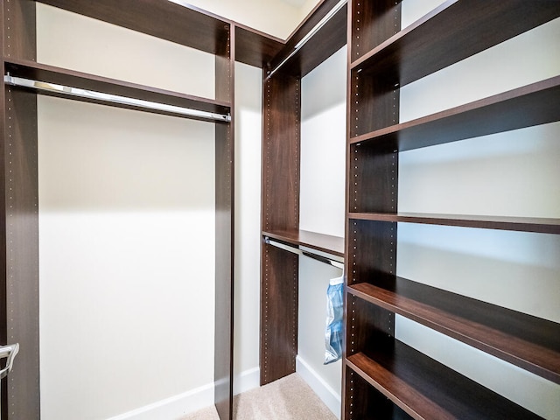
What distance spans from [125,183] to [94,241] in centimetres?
37

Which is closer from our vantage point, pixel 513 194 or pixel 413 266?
pixel 513 194

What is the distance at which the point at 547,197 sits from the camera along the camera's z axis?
78 centimetres

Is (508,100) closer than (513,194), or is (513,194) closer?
(508,100)

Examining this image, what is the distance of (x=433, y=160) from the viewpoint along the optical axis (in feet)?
3.51

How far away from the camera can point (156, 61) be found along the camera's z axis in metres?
1.53

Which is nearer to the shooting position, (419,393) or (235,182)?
(419,393)

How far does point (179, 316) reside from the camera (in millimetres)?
1664

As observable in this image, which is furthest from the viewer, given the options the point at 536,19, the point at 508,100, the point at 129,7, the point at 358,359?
the point at 129,7

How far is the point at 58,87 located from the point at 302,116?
140cm

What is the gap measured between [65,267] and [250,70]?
1657 millimetres

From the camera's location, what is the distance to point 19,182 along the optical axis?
1126 millimetres

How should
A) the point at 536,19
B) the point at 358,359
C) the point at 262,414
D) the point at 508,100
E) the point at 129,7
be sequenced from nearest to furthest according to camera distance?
1. the point at 508,100
2. the point at 536,19
3. the point at 358,359
4. the point at 129,7
5. the point at 262,414

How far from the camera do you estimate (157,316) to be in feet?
5.25

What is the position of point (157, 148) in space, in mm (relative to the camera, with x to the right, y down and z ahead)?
(-748, -378, 1561)

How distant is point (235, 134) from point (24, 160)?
43.3 inches

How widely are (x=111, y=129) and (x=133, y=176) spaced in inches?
10.8

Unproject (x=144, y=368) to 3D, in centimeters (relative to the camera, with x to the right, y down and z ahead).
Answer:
(-84, 98, 157)

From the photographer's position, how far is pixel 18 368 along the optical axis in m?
1.14

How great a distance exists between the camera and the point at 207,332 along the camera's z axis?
1753 mm

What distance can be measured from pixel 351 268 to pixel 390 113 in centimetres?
72

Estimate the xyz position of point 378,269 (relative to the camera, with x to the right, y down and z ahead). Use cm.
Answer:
(45, 27, 116)

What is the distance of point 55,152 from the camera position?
132 cm
